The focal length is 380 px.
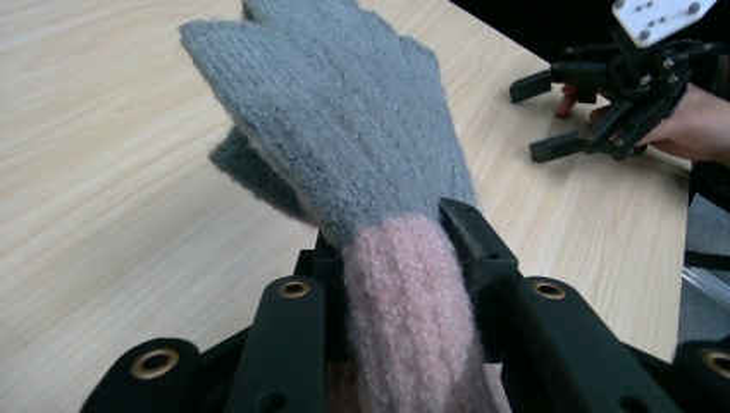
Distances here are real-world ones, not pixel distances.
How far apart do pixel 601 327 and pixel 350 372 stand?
47 mm

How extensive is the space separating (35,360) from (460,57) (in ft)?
1.43

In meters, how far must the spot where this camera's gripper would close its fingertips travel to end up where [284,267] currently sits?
0.13

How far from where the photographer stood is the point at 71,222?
0.21 metres

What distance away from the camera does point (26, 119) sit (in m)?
0.24

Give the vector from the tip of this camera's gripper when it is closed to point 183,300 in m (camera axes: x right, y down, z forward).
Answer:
(-0.109, 0.044, 0.090)

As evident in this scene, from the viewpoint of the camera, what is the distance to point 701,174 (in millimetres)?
394

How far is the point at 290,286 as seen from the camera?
2.96 inches

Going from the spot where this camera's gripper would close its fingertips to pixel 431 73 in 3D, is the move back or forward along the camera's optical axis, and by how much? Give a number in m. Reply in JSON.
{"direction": "forward", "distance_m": 0.037}

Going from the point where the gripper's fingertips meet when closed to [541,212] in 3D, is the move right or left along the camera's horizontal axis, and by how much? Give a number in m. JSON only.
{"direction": "right", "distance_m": 0.141}

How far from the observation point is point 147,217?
22.3 cm

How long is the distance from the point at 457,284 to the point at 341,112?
51 millimetres

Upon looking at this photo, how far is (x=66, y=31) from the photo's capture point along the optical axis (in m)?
0.28

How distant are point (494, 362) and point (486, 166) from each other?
0.896 ft

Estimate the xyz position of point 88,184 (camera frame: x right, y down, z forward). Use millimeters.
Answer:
(-168, -13, 225)

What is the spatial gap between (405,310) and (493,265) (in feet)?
0.07

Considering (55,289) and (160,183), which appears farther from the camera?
(160,183)

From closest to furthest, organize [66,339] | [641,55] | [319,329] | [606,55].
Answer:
[319,329]
[66,339]
[641,55]
[606,55]

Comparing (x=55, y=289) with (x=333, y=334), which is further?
(x=55, y=289)

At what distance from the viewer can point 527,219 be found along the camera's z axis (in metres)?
0.31

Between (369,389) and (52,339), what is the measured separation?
18.9 centimetres

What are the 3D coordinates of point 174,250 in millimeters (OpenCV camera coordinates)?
(-111, 25, 216)

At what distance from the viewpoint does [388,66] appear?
5.16 inches

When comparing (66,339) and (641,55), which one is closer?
(66,339)

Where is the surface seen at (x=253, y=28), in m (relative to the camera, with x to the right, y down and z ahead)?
(-0.031, -0.049, 0.103)

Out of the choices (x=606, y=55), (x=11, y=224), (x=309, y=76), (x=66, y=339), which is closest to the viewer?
(x=309, y=76)

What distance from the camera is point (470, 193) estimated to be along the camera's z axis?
12.2 centimetres
